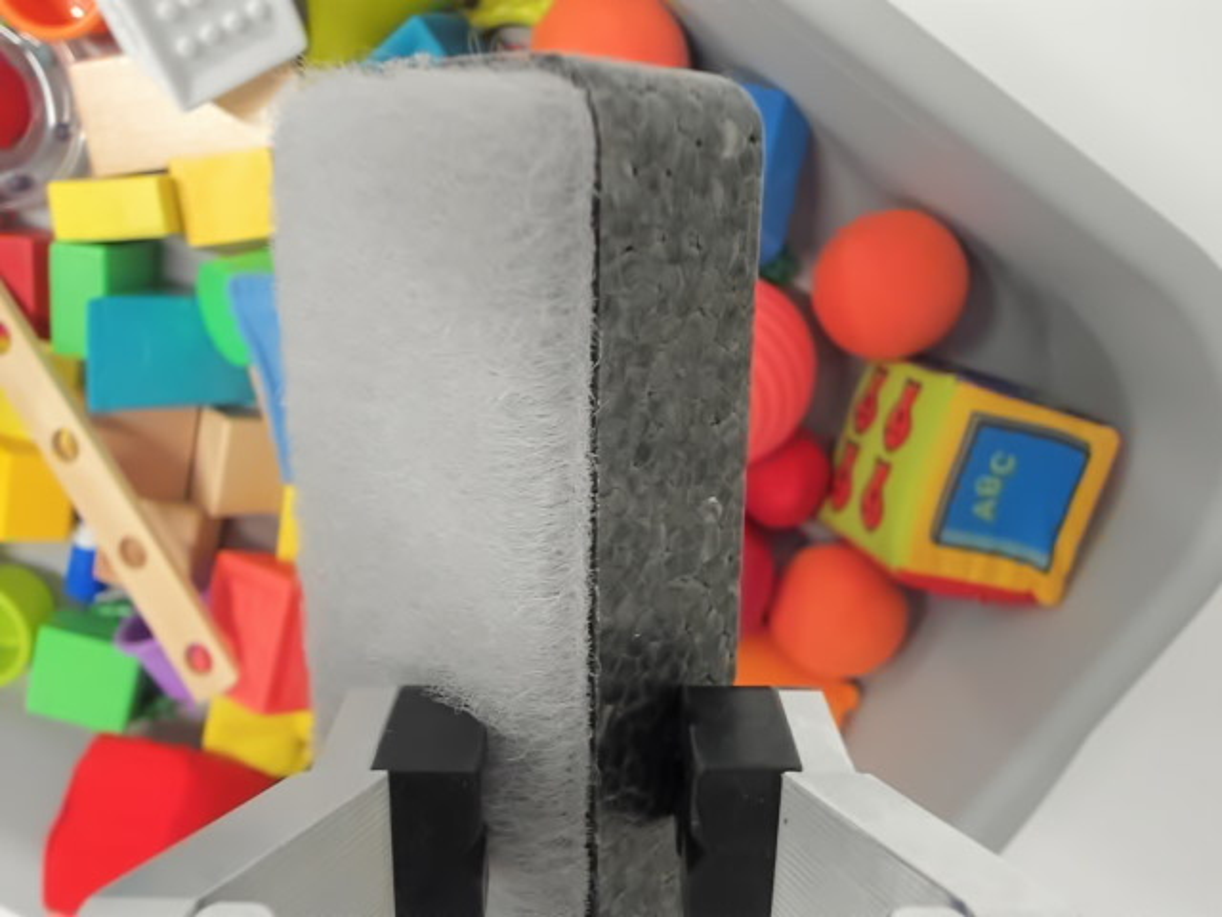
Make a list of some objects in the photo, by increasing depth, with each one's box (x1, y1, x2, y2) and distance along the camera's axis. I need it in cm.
blue toy block: [369, 13, 479, 63]; 32.2 cm
red ball: [748, 281, 817, 462]; 35.9 cm
alphabet toy cube: [821, 363, 1119, 606]; 36.4 cm
blue toy block: [743, 84, 810, 266]; 36.4 cm
orange ball: [811, 210, 970, 359]; 37.7 cm
yellow toy block: [48, 174, 181, 243]; 37.8 cm
green toy block: [197, 248, 273, 367]; 37.9 cm
green toy block: [50, 241, 162, 357]; 38.3 cm
blue toy block: [88, 294, 254, 413]; 38.4 cm
yellow toy block: [170, 149, 273, 246]; 38.5 cm
red toy block: [210, 550, 311, 714]; 39.4 cm
red ball: [741, 523, 777, 634]; 40.4 cm
red ball: [747, 430, 831, 529]; 40.7 cm
orange ball: [769, 544, 909, 678]; 41.4 cm
red toy block: [44, 736, 275, 913]; 43.9 cm
green toy block: [27, 611, 151, 732]; 44.7 cm
yellow toy block: [202, 697, 313, 778]; 45.9 cm

